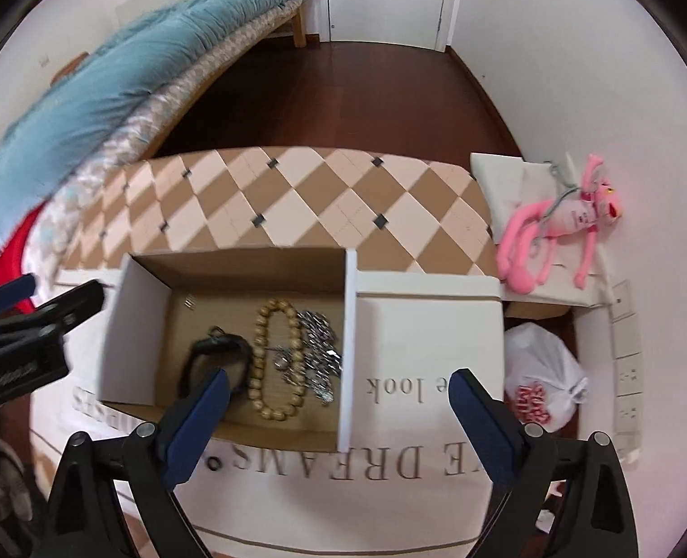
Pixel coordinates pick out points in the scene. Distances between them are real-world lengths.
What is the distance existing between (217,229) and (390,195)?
0.18 metres

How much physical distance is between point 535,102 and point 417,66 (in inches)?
39.02

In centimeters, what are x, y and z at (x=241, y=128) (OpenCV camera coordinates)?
(-44.6, -67.6, 104.7)

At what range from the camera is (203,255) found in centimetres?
18.1

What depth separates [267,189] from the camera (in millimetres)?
288

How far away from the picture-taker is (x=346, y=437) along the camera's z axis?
12.7 cm

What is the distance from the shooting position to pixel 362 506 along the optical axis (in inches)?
6.46

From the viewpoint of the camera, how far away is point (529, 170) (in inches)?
24.41

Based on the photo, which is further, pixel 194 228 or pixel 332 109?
pixel 332 109

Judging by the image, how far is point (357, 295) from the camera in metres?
0.24

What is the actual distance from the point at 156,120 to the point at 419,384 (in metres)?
0.69

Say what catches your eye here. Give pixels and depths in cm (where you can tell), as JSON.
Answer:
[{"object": "pink plush toy", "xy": [562, 221], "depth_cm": 51.7}, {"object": "small dark ring", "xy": [213, 465]}, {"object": "white printed cloth", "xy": [341, 496], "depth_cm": 16.8}, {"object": "open cardboard box", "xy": [129, 329], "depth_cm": 17.3}, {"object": "black band", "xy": [214, 351]}, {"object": "folded blue quilt", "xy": [70, 99]}]

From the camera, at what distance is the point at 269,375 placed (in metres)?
0.21

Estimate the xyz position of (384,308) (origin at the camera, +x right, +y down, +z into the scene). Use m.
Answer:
(0.034, 0.025, 0.232)

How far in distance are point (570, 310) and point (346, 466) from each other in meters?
0.80

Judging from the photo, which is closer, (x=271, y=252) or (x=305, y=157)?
(x=271, y=252)

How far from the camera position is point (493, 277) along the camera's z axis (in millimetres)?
244

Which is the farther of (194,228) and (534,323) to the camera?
(534,323)
